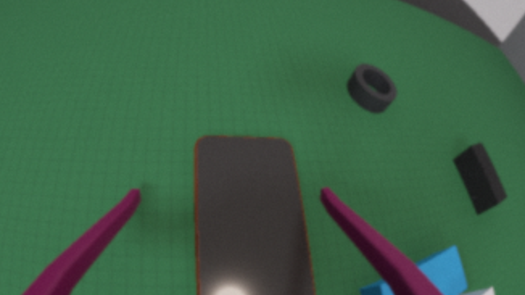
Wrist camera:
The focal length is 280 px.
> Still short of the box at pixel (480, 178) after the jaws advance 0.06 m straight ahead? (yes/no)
No
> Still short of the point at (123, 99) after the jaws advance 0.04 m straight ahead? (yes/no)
Yes
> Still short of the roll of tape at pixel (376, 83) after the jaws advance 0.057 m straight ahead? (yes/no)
Yes
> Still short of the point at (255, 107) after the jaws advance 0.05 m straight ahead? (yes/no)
Yes
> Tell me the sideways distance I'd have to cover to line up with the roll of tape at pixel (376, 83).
The off-center distance of the roll of tape at pixel (376, 83) from the gripper centerline is 15 cm right.
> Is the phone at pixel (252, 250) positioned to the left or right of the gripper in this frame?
The lateral correction needed for the phone at pixel (252, 250) is to the right.
